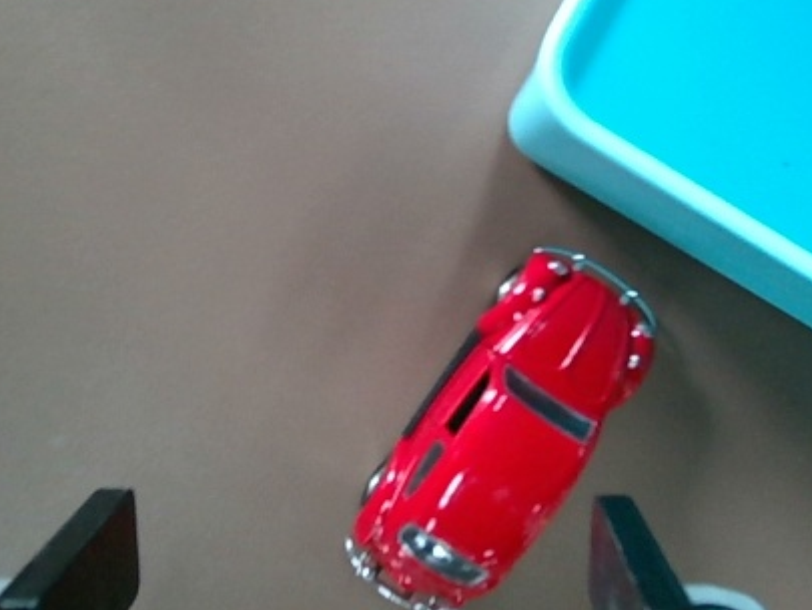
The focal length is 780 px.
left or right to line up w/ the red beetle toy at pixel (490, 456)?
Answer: right
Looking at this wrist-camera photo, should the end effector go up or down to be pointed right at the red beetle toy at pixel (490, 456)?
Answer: up
